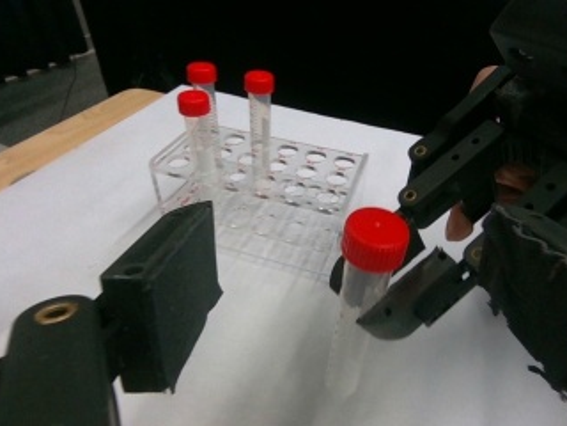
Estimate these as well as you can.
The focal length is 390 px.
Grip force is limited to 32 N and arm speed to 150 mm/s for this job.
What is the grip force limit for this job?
The grip force limit is 32 N.

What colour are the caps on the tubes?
The caps are red.

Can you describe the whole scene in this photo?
A clear rack holding three capped tubes stands on a table with a white covering. Another capped tube is held in a dark gripper on the right, and more dark gripper parts show at the lower left. The background is mostly dark.

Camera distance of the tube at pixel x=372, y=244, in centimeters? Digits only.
11.5

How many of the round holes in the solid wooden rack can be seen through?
The rack is clear, not wooden.

